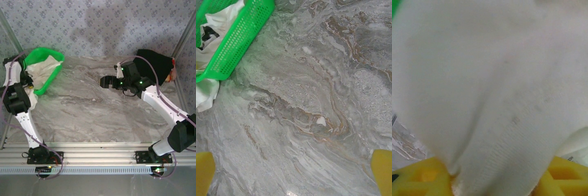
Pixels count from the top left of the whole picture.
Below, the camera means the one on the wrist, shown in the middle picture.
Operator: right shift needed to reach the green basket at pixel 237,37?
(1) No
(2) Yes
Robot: 1
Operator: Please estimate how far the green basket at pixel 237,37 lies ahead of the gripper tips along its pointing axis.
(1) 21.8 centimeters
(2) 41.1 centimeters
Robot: 2
